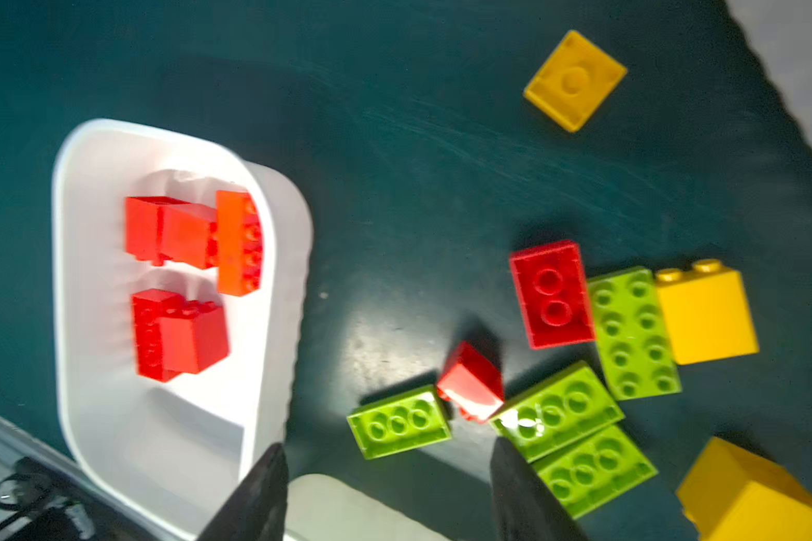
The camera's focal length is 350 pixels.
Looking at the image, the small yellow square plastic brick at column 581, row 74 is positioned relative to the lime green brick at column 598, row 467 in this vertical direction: up.
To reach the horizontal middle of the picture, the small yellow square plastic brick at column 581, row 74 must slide left.
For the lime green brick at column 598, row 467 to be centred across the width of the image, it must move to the left.
